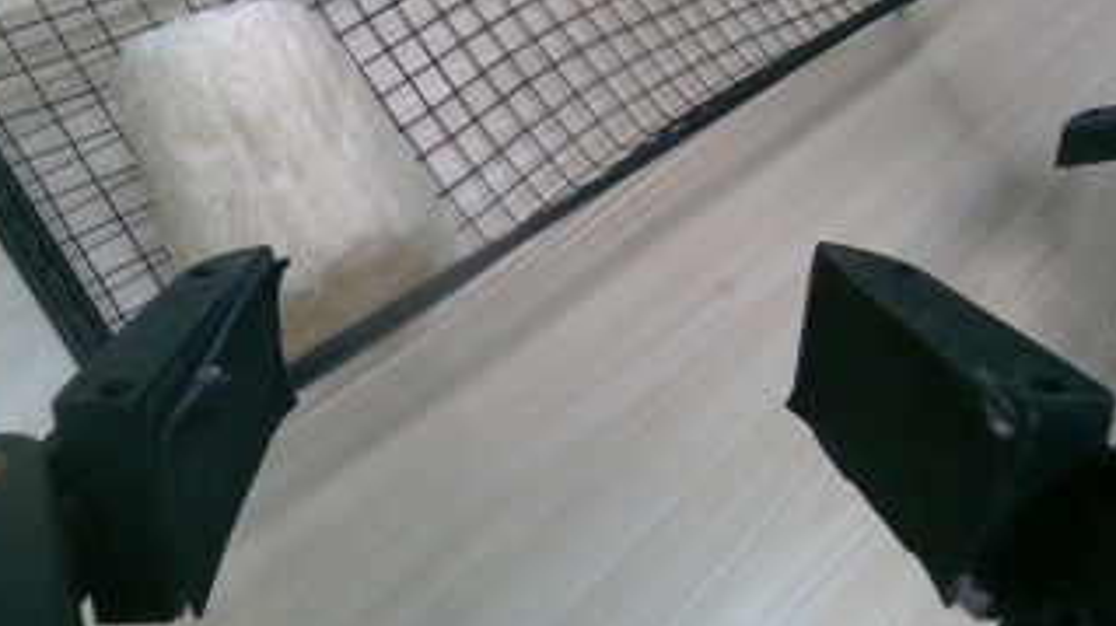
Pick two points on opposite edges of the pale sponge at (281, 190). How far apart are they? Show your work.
Physical span: about 8.0 cm
Edges: (179, 19), (357, 316)
Span in the image = sqrt((357 - 179)^2 + (316 - 19)^2) = 346 px
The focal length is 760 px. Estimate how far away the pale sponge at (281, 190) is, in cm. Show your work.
Distance = focal length * physical span / span in the image = 760 * 8.0 / 346 = 17.6 cm
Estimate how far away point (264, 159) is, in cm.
16.6
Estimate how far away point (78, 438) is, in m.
0.064
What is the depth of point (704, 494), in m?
0.245
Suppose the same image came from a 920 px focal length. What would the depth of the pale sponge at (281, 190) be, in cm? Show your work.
Distance = focal length * physical span / span in the image = 920 * 8.0 / 346 = 21.3 cm
